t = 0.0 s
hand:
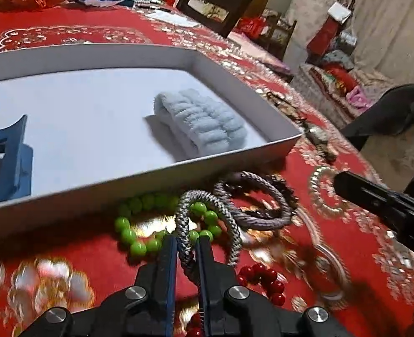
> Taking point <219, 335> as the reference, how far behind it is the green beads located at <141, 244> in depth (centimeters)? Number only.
7.4
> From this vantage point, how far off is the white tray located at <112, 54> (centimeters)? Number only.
28.2
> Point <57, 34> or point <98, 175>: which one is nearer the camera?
point <98, 175>
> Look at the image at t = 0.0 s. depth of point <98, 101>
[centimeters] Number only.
22.9
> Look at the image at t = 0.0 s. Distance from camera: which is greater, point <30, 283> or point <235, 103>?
point <235, 103>
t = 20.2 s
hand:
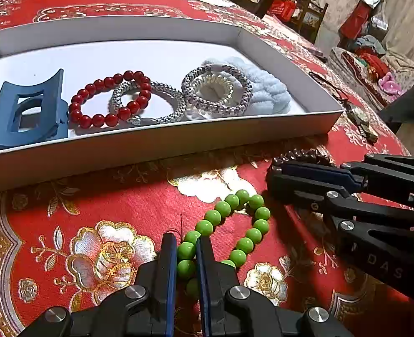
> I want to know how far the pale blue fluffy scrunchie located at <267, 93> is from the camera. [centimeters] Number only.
20.3
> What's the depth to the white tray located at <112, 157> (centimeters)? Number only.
14.2
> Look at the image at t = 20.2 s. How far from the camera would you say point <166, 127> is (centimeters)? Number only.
14.2
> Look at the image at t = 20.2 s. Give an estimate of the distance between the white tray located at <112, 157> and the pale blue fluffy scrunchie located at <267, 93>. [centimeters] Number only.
13.3
